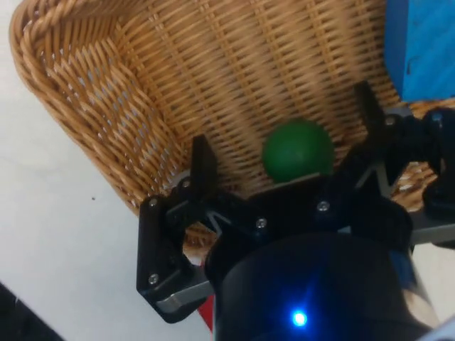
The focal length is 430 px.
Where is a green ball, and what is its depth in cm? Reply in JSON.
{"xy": [296, 150], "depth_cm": 24.5}
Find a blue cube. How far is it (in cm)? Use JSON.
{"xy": [419, 47], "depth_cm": 19.0}
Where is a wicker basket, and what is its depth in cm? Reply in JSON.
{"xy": [86, 106], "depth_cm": 24.4}
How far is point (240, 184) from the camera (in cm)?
30.7
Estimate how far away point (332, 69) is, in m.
0.254
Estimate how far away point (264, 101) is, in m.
0.271
